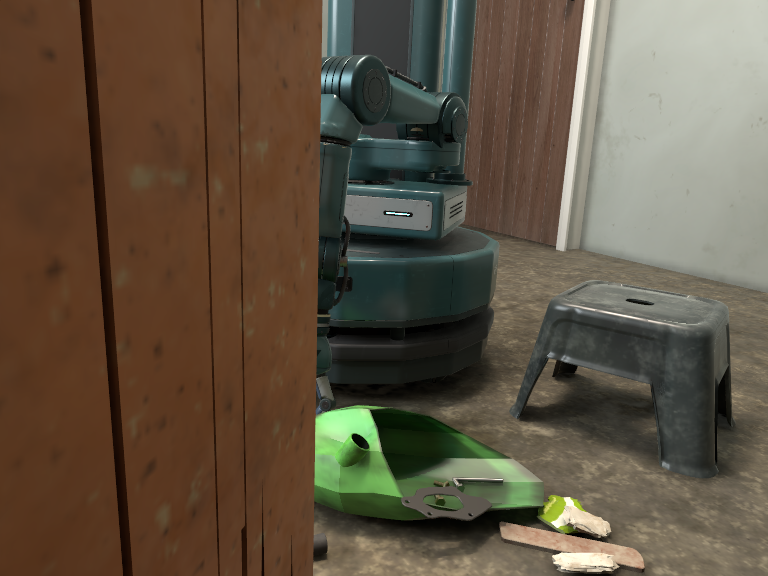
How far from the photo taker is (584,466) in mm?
796

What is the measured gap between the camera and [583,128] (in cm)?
239.0

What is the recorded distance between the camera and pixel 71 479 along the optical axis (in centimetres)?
16.6

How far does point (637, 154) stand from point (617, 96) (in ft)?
0.838

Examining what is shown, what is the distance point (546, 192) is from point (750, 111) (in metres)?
0.832

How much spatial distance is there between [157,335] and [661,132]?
2.321 metres

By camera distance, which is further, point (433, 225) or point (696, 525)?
point (433, 225)

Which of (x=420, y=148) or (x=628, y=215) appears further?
(x=628, y=215)

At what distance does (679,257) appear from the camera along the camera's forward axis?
6.991 feet

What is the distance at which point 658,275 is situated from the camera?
2064 millimetres

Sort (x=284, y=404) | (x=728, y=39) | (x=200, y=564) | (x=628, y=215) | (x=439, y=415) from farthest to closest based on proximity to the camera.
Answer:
(x=628, y=215) > (x=728, y=39) > (x=439, y=415) > (x=284, y=404) > (x=200, y=564)

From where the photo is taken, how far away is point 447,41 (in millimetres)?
1058

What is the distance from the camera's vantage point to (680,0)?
6.726 ft

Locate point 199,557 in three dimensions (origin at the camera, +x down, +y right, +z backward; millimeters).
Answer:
(111, -76, -240)

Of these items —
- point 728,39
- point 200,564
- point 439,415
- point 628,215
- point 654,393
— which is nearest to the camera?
point 200,564

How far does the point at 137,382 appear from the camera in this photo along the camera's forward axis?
190mm

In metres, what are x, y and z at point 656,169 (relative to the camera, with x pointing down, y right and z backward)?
(-0.443, 1.019, -2.185)

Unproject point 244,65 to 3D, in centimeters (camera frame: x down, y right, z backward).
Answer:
(-8.9, -5.6, -23.3)

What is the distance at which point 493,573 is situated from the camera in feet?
1.932

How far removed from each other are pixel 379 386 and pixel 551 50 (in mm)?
1981

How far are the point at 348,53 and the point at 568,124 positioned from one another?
1545 mm

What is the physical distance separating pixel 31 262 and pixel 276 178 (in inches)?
5.48

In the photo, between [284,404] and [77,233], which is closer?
[77,233]
